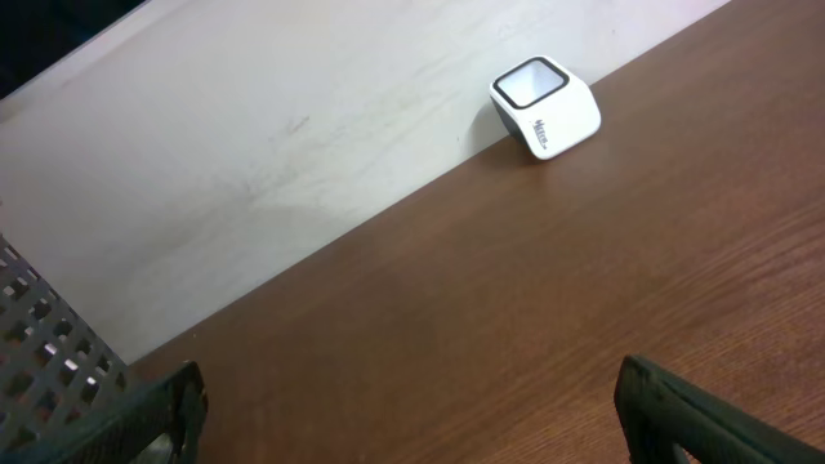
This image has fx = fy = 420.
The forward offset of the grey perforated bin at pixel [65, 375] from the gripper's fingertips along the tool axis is 16.9 centimeters.
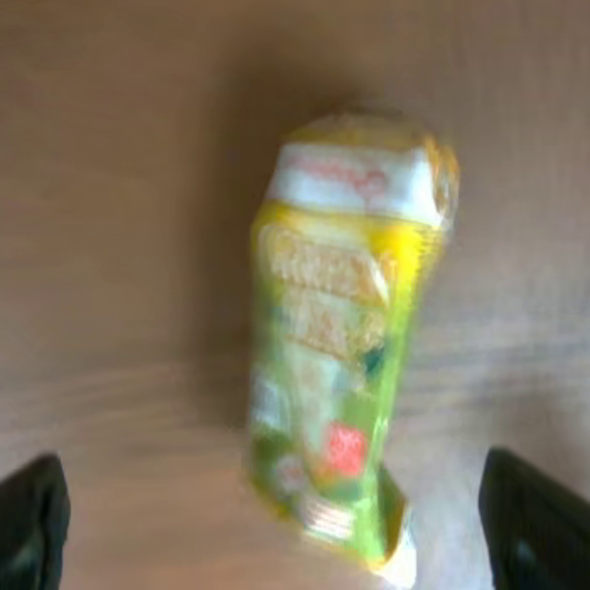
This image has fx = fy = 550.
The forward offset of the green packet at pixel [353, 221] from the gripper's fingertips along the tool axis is 6.2 centimeters.
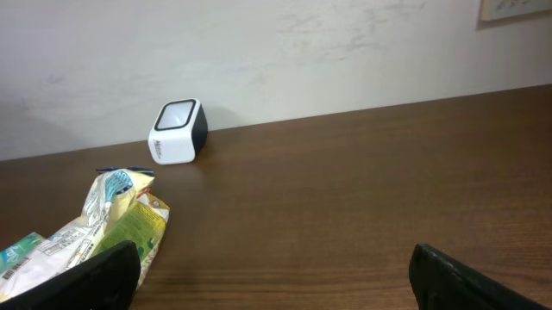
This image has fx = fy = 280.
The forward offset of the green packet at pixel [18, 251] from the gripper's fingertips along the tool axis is 17.9 centimeters.
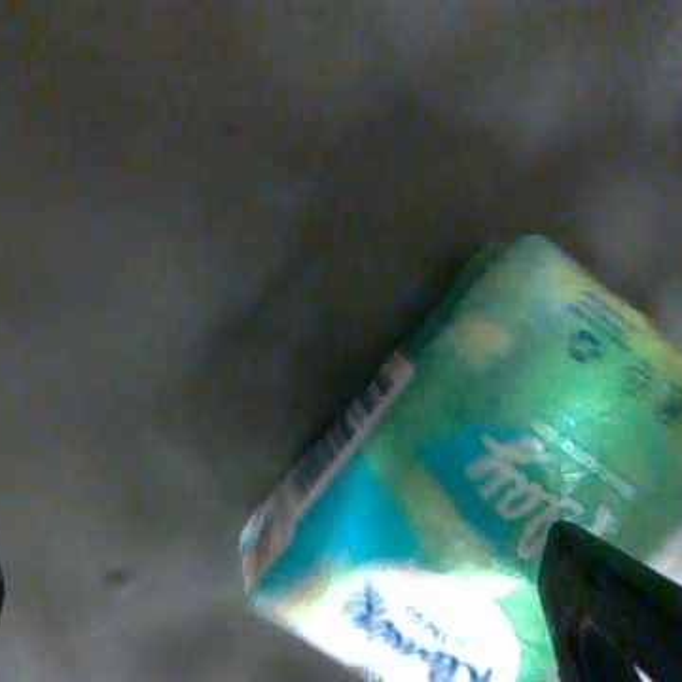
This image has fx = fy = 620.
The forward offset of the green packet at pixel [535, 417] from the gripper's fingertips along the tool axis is 0.7 centimeters.
